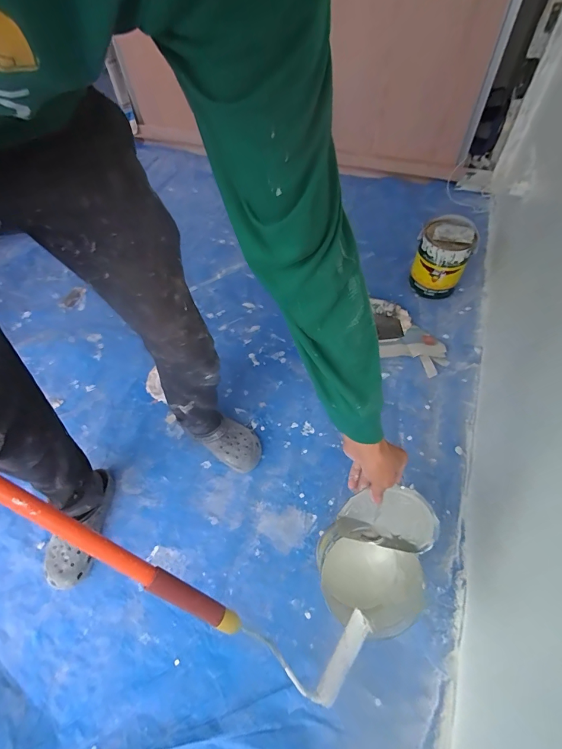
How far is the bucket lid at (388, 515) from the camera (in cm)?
57.4
